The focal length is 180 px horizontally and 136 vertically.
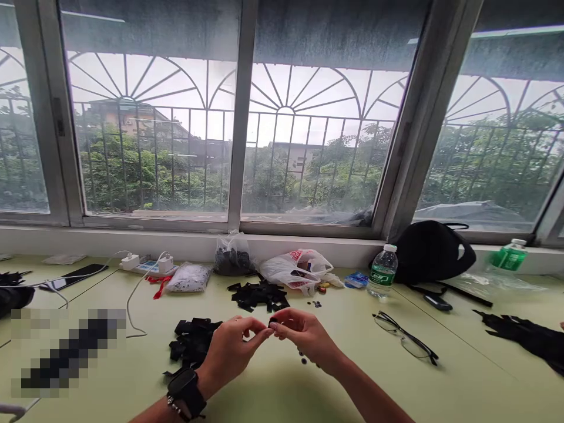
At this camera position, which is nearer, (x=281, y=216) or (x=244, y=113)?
(x=244, y=113)

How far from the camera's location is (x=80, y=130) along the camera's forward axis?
507.3 cm

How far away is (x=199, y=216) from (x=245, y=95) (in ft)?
2.819

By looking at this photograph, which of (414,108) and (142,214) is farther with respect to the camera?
(142,214)

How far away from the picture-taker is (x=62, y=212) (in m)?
0.657

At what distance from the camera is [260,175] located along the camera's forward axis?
6671 millimetres

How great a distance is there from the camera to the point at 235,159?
2.300ft

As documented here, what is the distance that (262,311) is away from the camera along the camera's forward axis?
510 millimetres

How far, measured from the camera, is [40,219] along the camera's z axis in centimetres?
68.3

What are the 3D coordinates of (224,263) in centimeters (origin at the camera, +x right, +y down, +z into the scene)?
(-19.8, 23.5, 61.4)

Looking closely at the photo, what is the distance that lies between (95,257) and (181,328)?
0.631 m

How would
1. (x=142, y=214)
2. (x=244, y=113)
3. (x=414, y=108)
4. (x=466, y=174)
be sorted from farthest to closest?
(x=466, y=174) → (x=142, y=214) → (x=414, y=108) → (x=244, y=113)

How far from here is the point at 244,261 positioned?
0.670 m

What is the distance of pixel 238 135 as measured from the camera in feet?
2.216

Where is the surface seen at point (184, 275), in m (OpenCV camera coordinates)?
(-0.322, 0.277, 0.567)

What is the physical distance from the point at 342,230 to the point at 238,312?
66.9 centimetres

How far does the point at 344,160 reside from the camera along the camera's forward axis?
334.3 cm

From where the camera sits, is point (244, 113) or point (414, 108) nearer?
point (244, 113)

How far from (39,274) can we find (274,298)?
0.773 metres

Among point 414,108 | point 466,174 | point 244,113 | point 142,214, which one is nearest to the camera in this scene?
point 244,113

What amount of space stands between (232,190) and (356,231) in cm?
65.0

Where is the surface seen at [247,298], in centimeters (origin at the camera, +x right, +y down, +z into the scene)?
(-10.3, 33.5, 53.8)

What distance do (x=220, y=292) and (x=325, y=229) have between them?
0.600m
